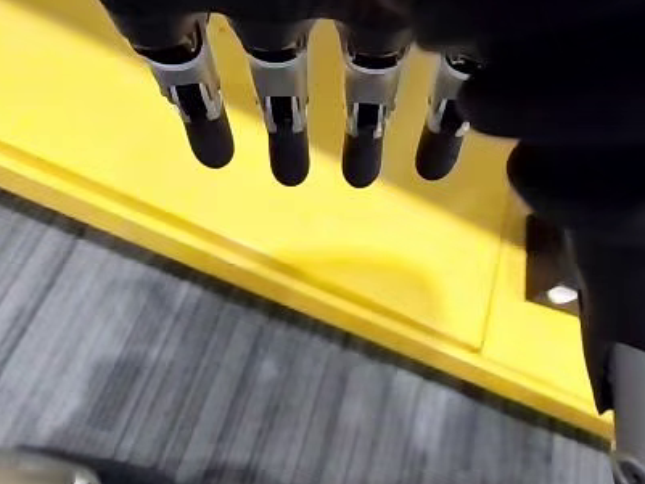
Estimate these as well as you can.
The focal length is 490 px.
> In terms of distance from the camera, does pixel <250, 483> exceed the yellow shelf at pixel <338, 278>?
yep
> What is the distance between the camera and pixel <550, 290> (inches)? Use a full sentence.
The distance between the lens and pixel <550, 290> is 18.1 inches.
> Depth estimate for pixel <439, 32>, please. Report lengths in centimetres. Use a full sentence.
Relative to the camera, pixel <439, 32> sits at a depth of 7.2 centimetres.
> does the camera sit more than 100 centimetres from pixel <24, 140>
nope
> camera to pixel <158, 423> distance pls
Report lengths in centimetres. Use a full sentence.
Looking through the camera, pixel <158, 423> is about 54.6 centimetres away.
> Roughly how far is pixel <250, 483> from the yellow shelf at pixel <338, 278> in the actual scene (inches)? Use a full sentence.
In the real scene, pixel <250, 483> and the yellow shelf at pixel <338, 278> are separated by 10.9 inches, point to point.
